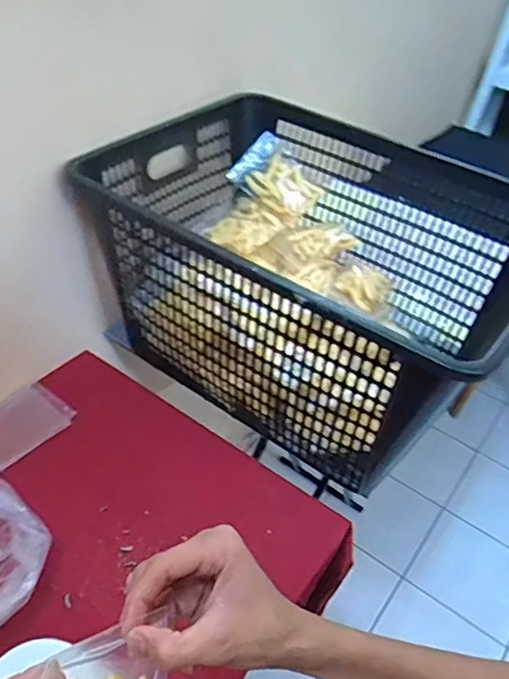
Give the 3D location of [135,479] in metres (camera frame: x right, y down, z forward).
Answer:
(-0.162, 0.190, 0.788)

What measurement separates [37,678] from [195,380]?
54.9 cm

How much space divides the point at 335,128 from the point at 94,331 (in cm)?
49.4

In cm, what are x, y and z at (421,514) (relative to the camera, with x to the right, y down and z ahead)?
(51.7, 54.4, 186.1)

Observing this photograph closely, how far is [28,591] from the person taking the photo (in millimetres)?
602

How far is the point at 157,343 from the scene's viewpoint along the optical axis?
2.796 ft

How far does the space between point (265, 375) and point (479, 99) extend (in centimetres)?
179.3

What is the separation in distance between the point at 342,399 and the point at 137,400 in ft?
1.167

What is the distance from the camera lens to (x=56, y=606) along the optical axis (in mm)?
646

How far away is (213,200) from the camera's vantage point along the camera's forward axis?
1.029 metres

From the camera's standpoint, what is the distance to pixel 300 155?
1005mm

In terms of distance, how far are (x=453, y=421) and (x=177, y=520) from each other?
5.187ft

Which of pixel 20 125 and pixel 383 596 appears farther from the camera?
pixel 383 596

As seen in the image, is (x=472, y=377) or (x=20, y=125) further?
(x=20, y=125)

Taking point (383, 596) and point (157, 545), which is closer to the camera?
point (157, 545)

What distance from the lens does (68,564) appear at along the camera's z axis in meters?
0.685

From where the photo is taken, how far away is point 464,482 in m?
1.981

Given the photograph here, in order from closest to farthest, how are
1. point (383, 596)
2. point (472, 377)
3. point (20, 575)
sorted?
point (472, 377) < point (20, 575) < point (383, 596)

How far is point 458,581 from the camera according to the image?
1.724m

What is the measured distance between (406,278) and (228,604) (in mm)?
709

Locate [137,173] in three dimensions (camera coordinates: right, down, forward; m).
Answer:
(-0.171, -0.239, 0.866)

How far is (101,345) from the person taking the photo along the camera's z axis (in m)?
0.987

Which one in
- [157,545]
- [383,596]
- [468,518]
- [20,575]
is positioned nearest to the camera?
[20,575]
